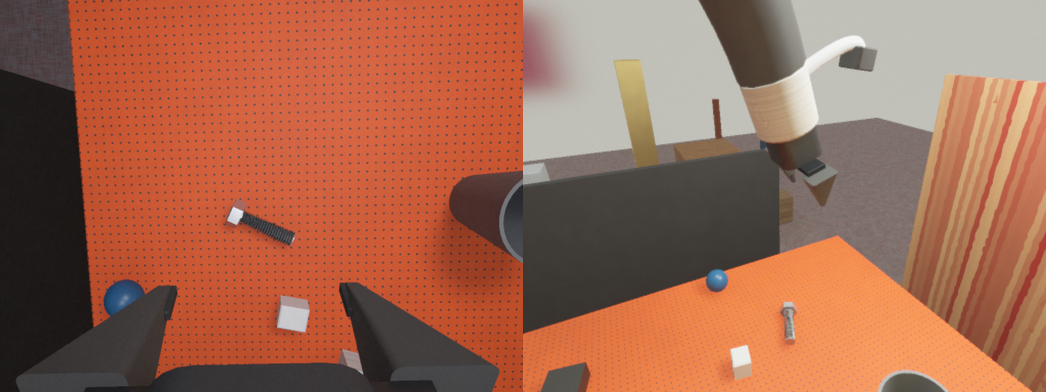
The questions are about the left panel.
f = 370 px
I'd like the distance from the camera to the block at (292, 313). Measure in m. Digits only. 0.363
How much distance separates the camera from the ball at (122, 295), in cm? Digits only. 35.8
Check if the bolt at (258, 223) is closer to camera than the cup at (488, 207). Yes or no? no
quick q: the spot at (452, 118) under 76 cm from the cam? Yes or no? yes
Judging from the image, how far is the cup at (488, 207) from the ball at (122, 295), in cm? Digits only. 33.0
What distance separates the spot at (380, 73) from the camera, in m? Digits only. 0.361
